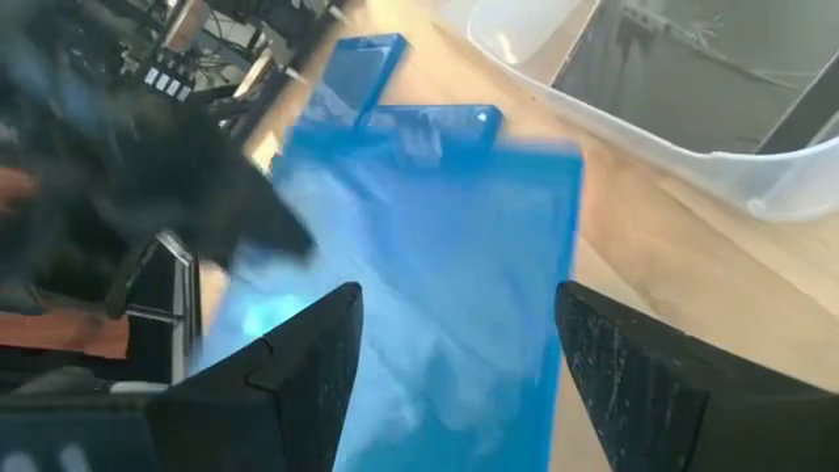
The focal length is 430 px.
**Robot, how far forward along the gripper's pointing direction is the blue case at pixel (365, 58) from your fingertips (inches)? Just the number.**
16.5

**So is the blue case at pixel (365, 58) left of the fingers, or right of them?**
left

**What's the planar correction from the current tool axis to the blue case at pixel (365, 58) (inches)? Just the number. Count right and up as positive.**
(-2.8, 2.9)

